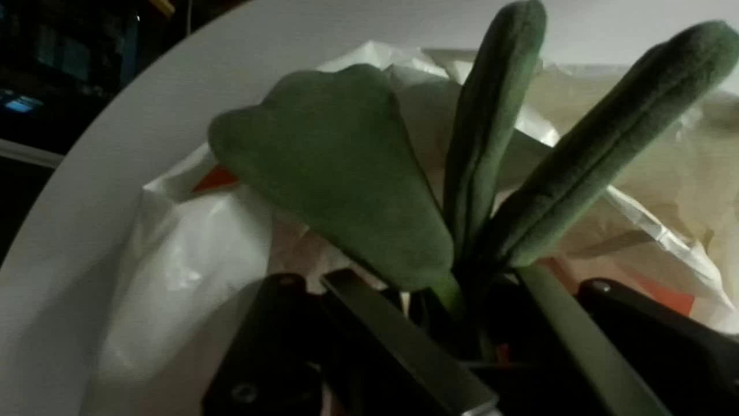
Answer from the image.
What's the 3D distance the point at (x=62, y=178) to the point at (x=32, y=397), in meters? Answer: 0.232 meters
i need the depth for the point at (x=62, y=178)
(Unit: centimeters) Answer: 47.6 centimeters
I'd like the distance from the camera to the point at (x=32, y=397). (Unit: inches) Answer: 17.3 inches
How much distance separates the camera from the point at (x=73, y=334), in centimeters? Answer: 42.8 centimeters
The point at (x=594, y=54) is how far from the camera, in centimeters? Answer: 25.8 centimeters
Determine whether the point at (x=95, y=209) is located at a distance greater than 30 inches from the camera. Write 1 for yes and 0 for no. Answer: 0
